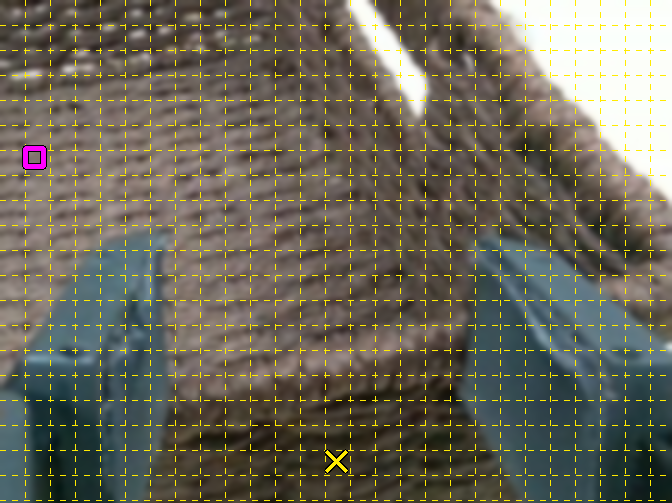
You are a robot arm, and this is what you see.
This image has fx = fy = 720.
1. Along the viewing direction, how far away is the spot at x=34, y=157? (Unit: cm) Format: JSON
{"value_cm": 29.5}
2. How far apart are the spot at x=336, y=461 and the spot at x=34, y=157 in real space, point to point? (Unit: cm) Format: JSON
{"value_cm": 20.7}
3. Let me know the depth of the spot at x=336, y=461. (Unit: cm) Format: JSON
{"value_cm": 15.6}
